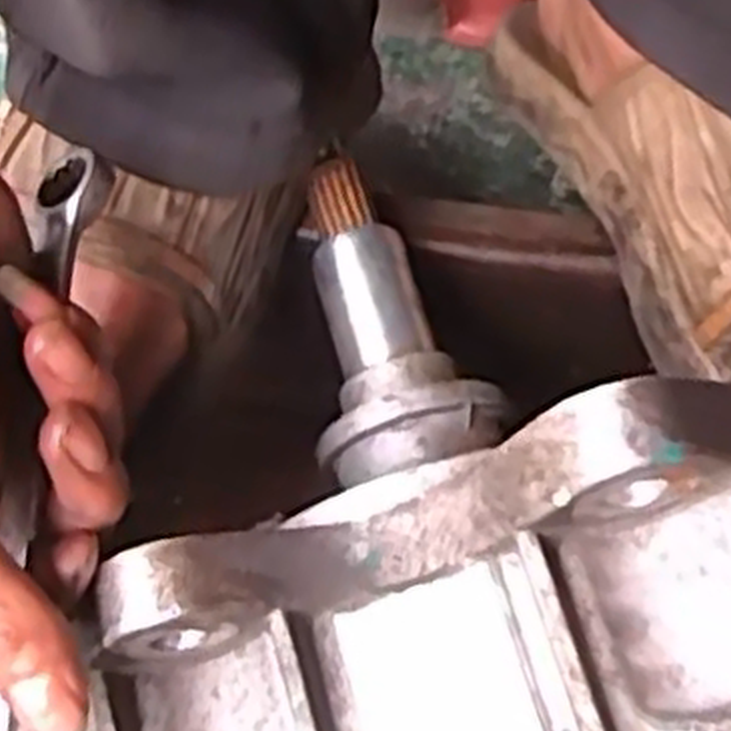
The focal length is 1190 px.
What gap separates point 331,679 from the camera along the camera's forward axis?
253mm

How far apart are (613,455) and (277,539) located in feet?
0.240

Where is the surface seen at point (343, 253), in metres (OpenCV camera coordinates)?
(-0.007, -0.032, 0.343)

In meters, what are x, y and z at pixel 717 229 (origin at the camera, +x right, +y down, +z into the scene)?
(0.094, -0.037, 0.338)

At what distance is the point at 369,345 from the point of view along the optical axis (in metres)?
0.332

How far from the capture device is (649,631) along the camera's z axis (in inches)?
9.63

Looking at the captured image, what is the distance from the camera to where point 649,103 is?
0.355m

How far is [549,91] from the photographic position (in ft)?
1.403

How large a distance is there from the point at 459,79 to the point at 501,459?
325 mm

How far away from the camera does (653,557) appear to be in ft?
0.824

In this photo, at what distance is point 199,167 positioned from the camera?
311 mm

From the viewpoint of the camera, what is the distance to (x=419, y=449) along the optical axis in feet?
1.005

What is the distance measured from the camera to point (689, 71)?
33.9 cm

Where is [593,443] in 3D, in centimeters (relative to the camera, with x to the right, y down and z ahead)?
(4.1, 1.4, 22.6)

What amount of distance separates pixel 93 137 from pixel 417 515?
139mm

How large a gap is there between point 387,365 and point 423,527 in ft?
0.240
